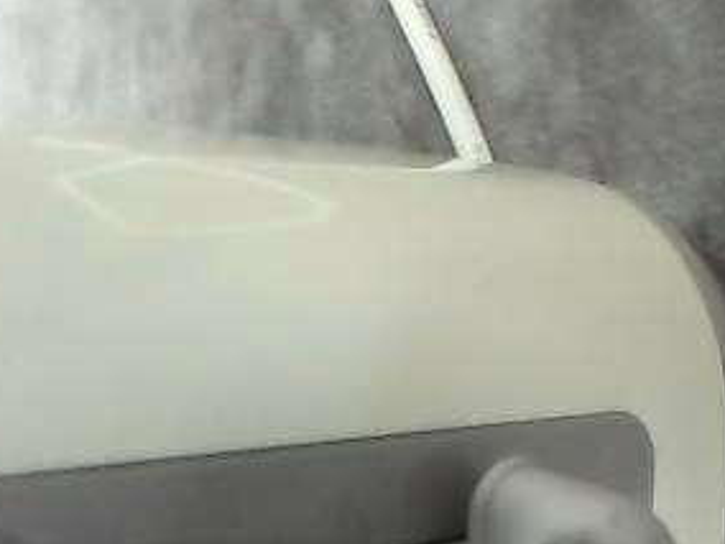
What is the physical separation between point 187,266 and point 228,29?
9.53 inches

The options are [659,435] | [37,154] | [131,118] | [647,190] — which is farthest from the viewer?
[131,118]

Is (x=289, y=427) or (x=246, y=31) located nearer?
(x=289, y=427)

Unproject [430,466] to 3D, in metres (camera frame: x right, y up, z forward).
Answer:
(0.008, -0.024, 0.142)

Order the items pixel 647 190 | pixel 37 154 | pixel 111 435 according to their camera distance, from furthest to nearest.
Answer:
pixel 647 190 → pixel 37 154 → pixel 111 435

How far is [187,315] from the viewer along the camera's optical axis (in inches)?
5.25

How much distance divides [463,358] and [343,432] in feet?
0.073

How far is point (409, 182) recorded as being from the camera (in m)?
0.180

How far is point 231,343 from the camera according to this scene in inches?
5.27

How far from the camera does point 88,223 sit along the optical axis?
13.7 centimetres

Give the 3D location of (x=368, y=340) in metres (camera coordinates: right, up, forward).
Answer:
(0.001, -0.009, 0.144)

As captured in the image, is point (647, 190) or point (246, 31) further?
point (246, 31)

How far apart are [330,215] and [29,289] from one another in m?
0.045

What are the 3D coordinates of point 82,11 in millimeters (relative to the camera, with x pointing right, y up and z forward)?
(-100, 95, 460)

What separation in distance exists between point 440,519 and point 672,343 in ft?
0.173

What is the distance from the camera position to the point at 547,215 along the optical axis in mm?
184

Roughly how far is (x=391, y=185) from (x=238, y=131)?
19.6 cm

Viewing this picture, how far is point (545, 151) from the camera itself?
250mm

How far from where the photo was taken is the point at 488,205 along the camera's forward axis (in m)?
0.180

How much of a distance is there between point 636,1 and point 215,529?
0.148 metres

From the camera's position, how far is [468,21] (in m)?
0.272

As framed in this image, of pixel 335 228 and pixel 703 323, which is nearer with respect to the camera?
pixel 335 228

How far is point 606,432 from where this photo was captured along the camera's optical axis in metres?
0.160
